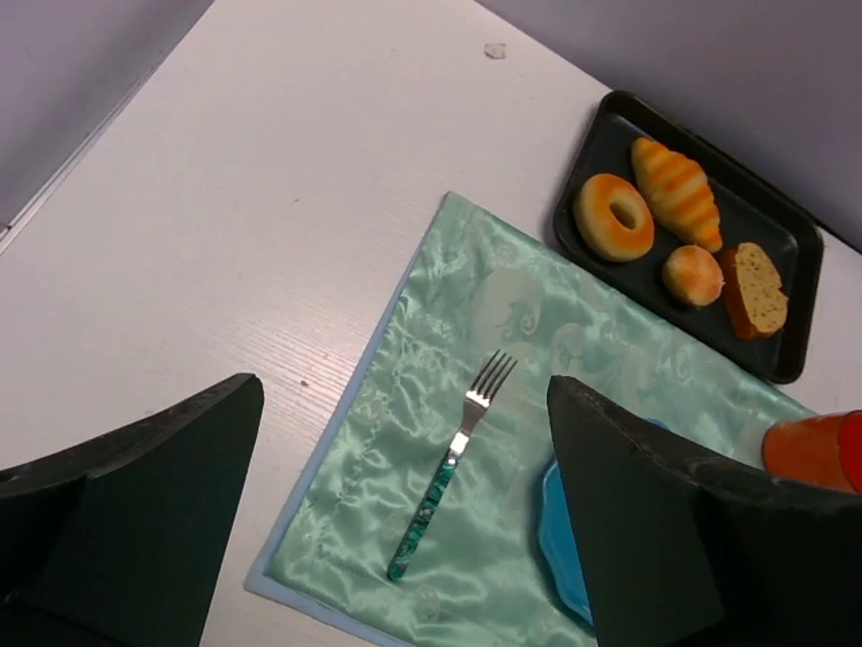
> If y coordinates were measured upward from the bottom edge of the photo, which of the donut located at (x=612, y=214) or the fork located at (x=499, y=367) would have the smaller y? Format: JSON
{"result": "the fork"}
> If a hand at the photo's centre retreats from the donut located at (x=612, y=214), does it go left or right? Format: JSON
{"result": "left"}
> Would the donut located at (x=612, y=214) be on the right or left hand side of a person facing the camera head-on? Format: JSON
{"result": "left"}
